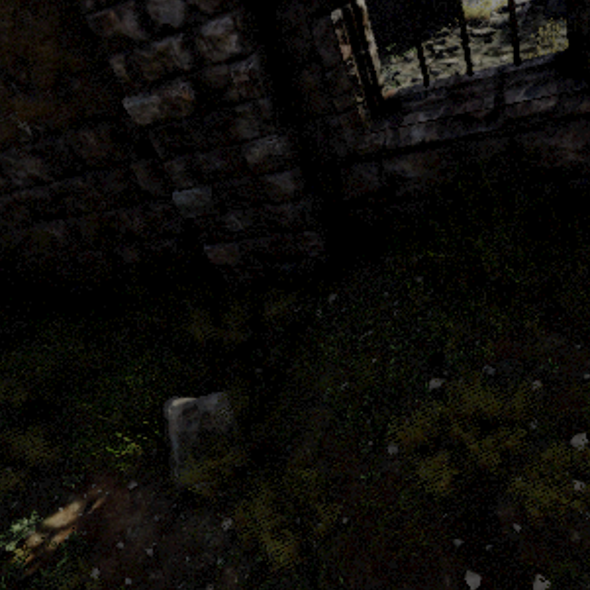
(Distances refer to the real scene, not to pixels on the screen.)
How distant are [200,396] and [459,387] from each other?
102 inches

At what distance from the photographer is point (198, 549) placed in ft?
16.4

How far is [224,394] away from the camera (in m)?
5.88

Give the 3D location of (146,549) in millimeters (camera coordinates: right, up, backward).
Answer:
(-1300, -2230, -5140)

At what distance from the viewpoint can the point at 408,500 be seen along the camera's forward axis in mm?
4289

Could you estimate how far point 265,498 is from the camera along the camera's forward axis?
16.2ft

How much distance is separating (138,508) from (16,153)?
4.15 m

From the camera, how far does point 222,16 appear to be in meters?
5.07

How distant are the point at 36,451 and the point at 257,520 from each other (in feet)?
8.75

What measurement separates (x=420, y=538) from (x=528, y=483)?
788mm

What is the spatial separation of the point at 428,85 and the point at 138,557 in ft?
15.6

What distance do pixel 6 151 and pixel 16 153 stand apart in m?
0.12

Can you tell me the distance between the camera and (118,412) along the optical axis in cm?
610

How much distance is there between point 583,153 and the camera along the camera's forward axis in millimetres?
5286

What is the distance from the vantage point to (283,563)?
4.36 meters

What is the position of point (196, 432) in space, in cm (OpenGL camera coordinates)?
(-93, -132, -571)

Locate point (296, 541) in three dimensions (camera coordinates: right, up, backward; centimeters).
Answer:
(1, -190, -457)

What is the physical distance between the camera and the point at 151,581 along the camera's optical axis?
16.2 ft
